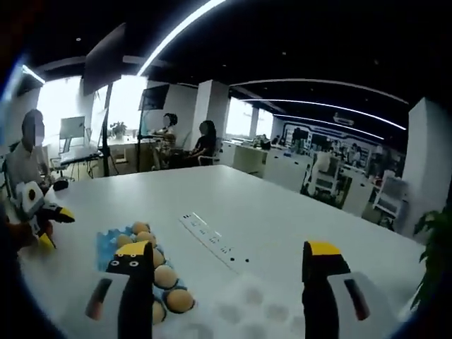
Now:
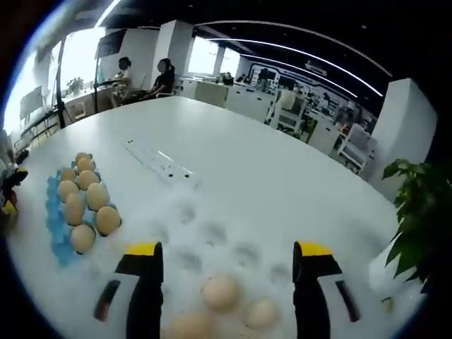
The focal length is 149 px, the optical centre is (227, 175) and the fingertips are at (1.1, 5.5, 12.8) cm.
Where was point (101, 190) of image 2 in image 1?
[170, 271]
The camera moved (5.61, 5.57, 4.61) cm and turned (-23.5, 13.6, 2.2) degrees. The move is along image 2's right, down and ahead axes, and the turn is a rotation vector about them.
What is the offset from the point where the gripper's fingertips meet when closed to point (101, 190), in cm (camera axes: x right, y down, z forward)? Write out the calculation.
Same point in image 1: (170, 271)
Lens distortion: too large to triangulate
Depth: about 15.8 cm
Right of the camera: about -18.4 cm
Down from the camera: about 2.1 cm
From the fingertips = (right, down, depth) - fingertips = (-18.4, 2.1, 15.8) - (1.1, 5.5, 12.8) = (-19.5, -3.4, 3.0) cm
Between the fingers? no
